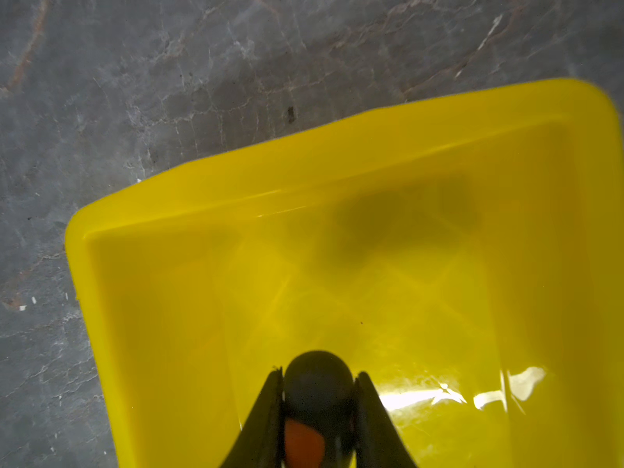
Prompt: So how far away from us is the spot at x=534, y=14 in this picture? Roughly is fine.
Response: approximately 12 centimeters

Prompt: Determine the distance from the spot at x=534, y=14 to the spot at x=59, y=16. Roughly is fine.
Response: approximately 29 centimeters

Prompt: Determine the distance from the spot at x=22, y=381 to the spot at x=282, y=235. Roughly is fine.
Response: approximately 26 centimeters

Prompt: how far is the spot at x=234, y=202 from the spot at x=298, y=229 in real life
Roughly is fine.
Response: approximately 7 centimeters

Prompt: depth from camera for the spot at x=282, y=235
Roughly is fine.
Response: approximately 16 centimeters

Prompt: How far is the spot at x=234, y=202 from where the picture was taken? Roughly is fine.
Response: approximately 9 centimeters

Prompt: Say how much deeper the spot at x=59, y=16 sits than the spot at x=298, y=229. Roughly is fine.
Response: approximately 3 centimeters

Prompt: Estimate depth: the spot at x=22, y=381. Roughly is fine.
Response: approximately 23 centimeters

